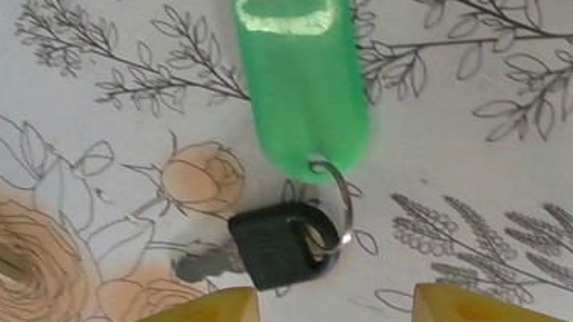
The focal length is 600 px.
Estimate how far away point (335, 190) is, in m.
0.123
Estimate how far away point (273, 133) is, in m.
0.118
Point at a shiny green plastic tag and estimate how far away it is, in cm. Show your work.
Location: (296, 31)
Edges: (243, 66), (355, 44)
Size in the image = √((355 - 243)² + (66 - 44)²) = 114 px
Physical size ≈ 2.2 cm
Distance from the camera = focal length · physical size / size in the image = 600 · 2.2 / 114 = 11.6 cm
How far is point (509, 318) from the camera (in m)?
0.077
